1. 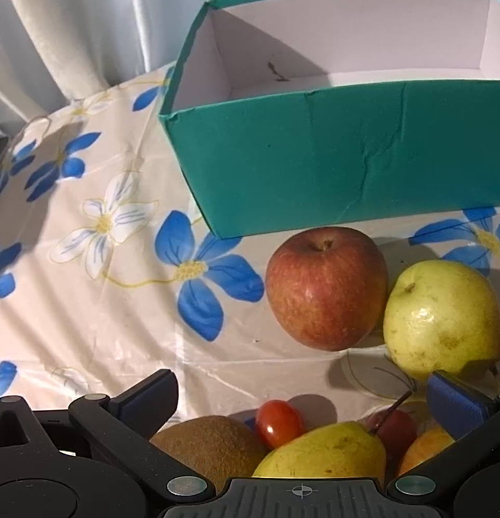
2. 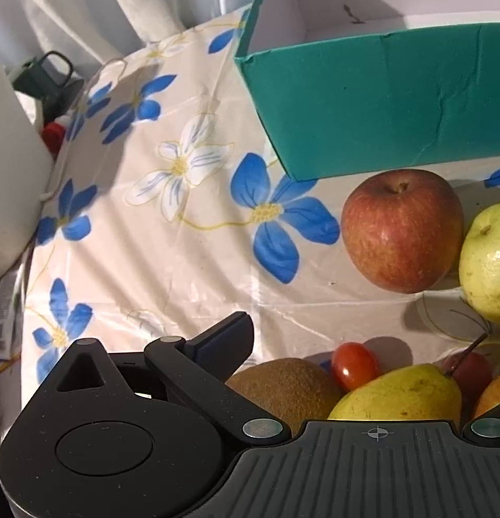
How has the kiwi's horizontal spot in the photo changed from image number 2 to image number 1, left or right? Left
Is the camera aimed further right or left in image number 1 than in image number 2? Right
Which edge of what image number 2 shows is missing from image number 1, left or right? Left
